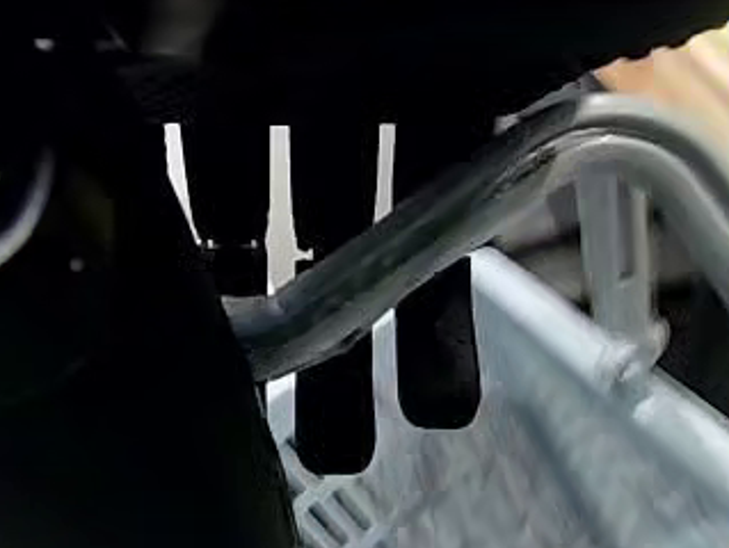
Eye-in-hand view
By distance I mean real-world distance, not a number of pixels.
Measure point <99, 238> to point <471, 446>, straight line. Answer: It's about 0.324m.
Measure point <609, 131> to point <302, 307>, straight line. Answer: It's about 0.060m.
Measure point <716, 17> to point <465, 281>, straight line. Answer: It's about 0.054m.
Point <465, 281> — depth? Answer: The depth is 0.115m.
depth from camera for point <195, 256> Answer: It's roughly 0.064m from the lens.
